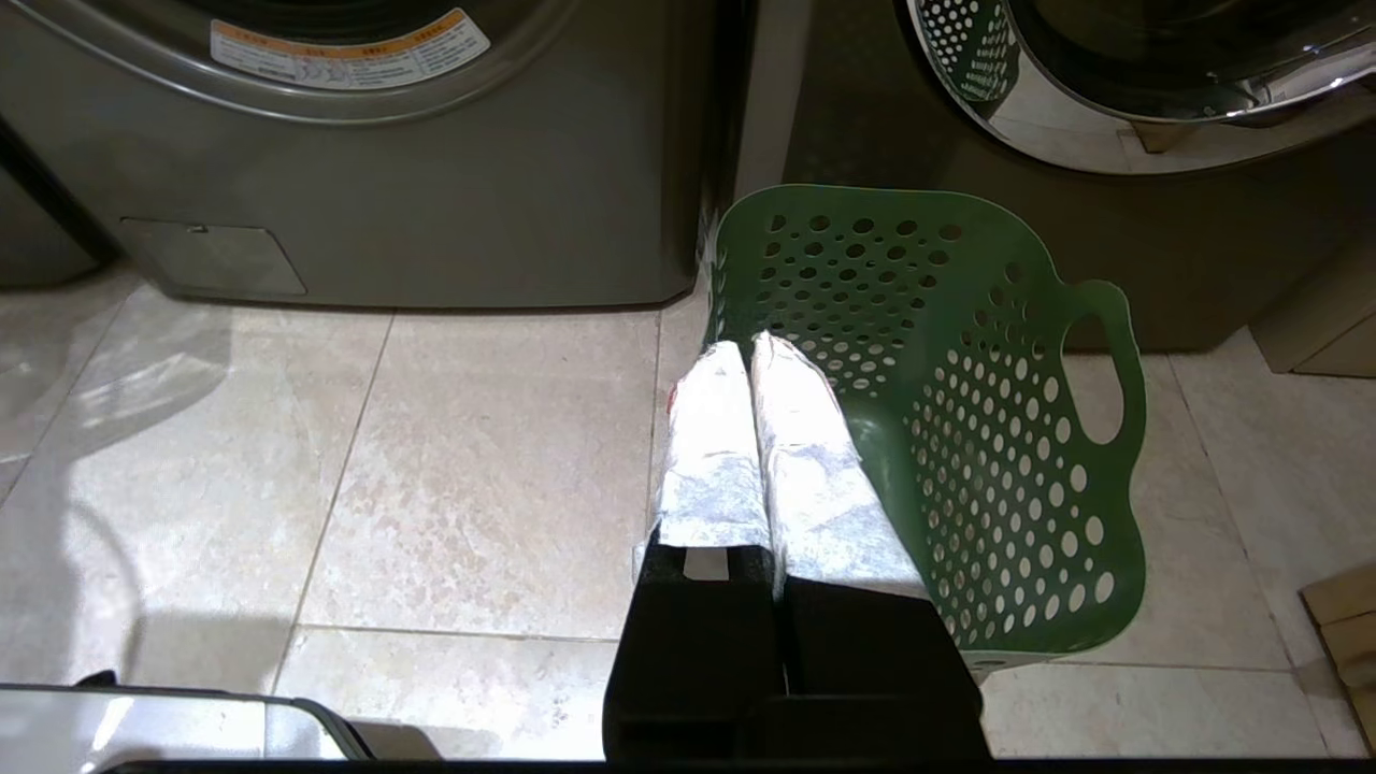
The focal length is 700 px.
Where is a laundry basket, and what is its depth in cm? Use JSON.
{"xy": [900, 277], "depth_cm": 66.1}
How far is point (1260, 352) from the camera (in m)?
0.919
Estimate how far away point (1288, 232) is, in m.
0.720
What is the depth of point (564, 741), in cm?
61.9
